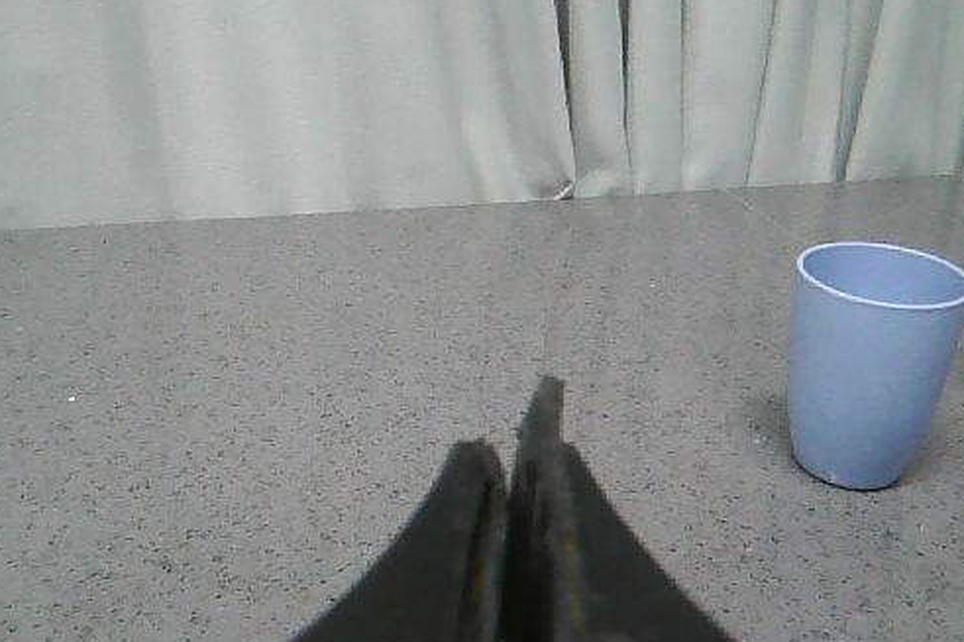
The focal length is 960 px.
Quick question, how long is the blue cup (cm)? Just the number.

12.1

what depth is the blue cup at
I need it in cm. Just the number.

43.2

